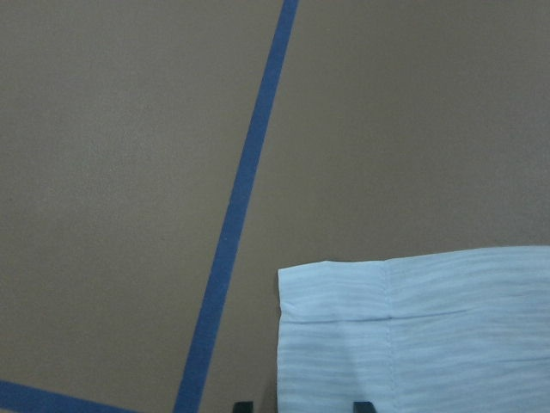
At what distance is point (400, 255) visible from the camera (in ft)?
0.61

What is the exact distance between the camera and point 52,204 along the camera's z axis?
20.3 centimetres

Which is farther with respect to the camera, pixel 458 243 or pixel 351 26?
pixel 351 26

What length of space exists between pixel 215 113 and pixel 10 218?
11.8 cm

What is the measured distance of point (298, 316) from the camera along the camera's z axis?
0.17 meters

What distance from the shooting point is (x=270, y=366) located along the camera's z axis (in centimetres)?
16.7

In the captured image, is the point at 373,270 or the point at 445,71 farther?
the point at 445,71

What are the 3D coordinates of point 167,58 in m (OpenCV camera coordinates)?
(-0.066, -0.092, 0.246)

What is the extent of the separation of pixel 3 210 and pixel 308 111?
167 millimetres

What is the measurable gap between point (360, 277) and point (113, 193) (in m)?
0.13

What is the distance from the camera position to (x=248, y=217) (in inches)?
7.76

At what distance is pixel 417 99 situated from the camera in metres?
0.23

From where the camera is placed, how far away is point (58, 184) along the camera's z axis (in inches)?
8.19

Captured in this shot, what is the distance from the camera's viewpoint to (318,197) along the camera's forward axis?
0.659 feet

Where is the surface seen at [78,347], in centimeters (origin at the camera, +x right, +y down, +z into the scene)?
(-8.5, 5.9, 17.2)

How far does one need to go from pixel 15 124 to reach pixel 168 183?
0.331 ft

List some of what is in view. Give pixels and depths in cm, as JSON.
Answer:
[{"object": "cuff", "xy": [335, 293], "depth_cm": 17.6}]

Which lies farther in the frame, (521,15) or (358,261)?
(521,15)
